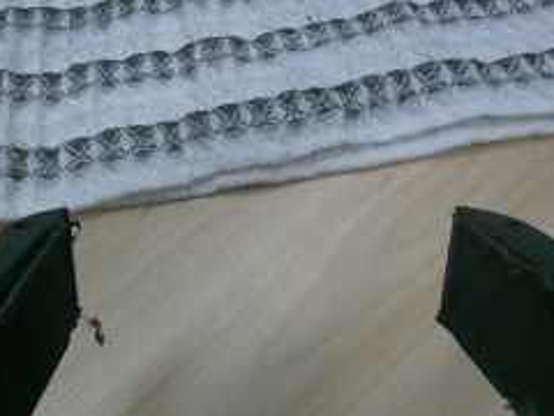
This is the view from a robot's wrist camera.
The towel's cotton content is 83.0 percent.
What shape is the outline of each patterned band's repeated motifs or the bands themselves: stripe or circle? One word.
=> stripe
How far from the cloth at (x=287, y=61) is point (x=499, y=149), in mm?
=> around 77 millimetres
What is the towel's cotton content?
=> 83.0 percent
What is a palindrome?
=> A palindrome is a word or phrase that reads the same forwards and backwards.
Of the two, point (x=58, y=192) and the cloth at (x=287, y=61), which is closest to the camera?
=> point (x=58, y=192)
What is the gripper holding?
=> nothing
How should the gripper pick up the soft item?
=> pinch a folded edge gently
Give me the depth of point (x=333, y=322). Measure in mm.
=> around 135 millimetres
